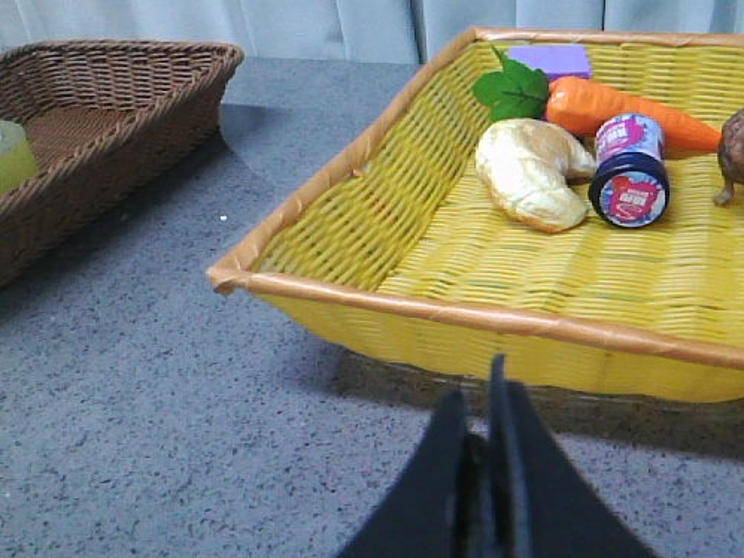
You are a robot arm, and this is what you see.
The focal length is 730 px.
- To retreat from the carrot, should a gripper at the image's centre head left or right in the picture?
- left
- Should the camera swing left or right to carry the brown wicker basket @ x=109, y=103 away from the centre of the view?
- right
